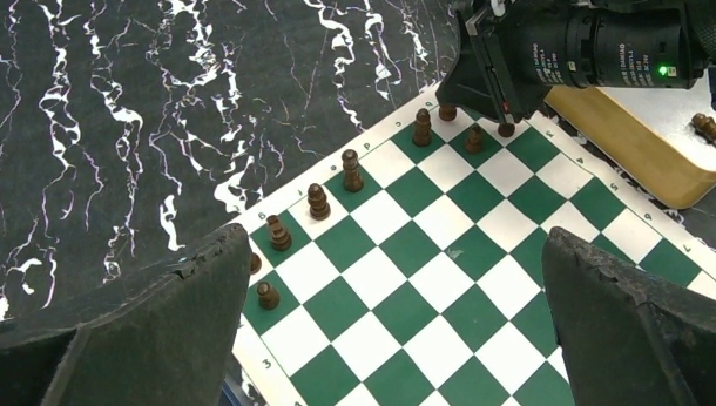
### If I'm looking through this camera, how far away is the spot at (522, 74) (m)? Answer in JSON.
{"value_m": 0.333}

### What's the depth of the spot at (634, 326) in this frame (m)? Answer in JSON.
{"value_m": 0.087}

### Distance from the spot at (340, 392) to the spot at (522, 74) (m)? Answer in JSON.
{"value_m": 0.251}

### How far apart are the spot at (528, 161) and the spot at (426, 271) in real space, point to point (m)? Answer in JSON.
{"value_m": 0.139}

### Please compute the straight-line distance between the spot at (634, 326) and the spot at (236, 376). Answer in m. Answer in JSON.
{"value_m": 0.328}

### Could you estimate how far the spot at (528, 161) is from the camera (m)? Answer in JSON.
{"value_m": 0.438}

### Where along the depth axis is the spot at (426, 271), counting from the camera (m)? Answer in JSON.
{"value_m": 0.396}

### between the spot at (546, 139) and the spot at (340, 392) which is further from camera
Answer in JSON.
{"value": "spot at (546, 139)"}

